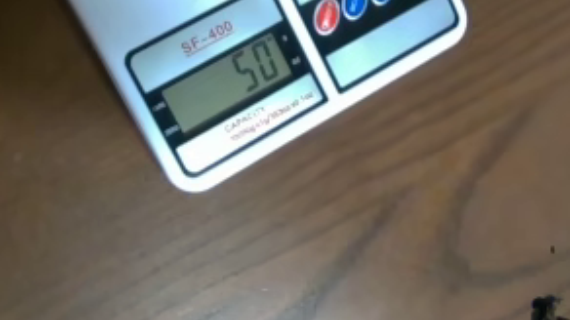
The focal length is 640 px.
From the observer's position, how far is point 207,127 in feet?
0.814

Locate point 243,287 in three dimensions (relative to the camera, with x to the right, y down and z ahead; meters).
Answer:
(-0.018, 0.053, 0.267)

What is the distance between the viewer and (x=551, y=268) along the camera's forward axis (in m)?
0.310

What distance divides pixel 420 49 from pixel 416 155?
0.156 feet

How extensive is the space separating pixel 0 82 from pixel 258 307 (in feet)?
0.458

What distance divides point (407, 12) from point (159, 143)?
0.395 ft

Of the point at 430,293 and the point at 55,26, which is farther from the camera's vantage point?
the point at 430,293

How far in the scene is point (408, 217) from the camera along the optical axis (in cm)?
29.0

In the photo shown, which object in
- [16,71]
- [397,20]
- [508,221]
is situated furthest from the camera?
[508,221]

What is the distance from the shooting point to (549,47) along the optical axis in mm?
316

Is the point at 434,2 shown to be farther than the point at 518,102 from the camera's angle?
No

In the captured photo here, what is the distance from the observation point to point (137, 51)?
23.7cm

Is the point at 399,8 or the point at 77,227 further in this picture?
the point at 399,8

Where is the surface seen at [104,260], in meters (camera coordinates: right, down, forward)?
(-0.073, 0.040, 0.251)

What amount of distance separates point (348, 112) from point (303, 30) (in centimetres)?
4.5

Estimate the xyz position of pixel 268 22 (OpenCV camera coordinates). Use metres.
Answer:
(-0.007, -0.056, 0.254)

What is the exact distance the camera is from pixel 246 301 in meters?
0.267

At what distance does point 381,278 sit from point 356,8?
0.117m

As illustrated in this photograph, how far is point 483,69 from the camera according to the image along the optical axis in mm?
305

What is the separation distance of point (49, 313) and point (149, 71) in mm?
103

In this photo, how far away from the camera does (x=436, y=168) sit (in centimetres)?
29.6

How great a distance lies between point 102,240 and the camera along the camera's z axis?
25.2 centimetres

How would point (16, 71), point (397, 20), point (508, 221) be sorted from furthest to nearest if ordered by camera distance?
point (508, 221), point (397, 20), point (16, 71)
